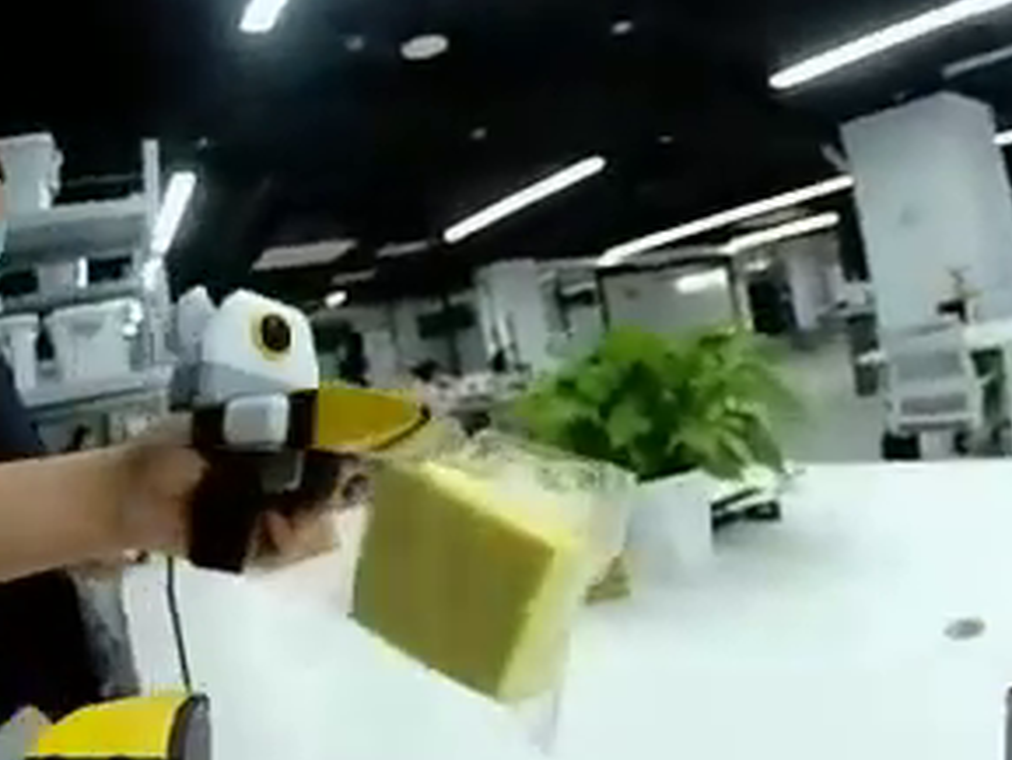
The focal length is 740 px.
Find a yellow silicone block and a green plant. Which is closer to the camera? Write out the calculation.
Yellow silicone block: pixel (463, 562), depth ~ 25.3 cm
Green plant: pixel (649, 404), depth ~ 87.7 cm
Depths: 25.3 < 87.7
Answer: yellow silicone block
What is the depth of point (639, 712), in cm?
57.3
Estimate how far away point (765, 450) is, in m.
0.946
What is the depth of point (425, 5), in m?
3.145
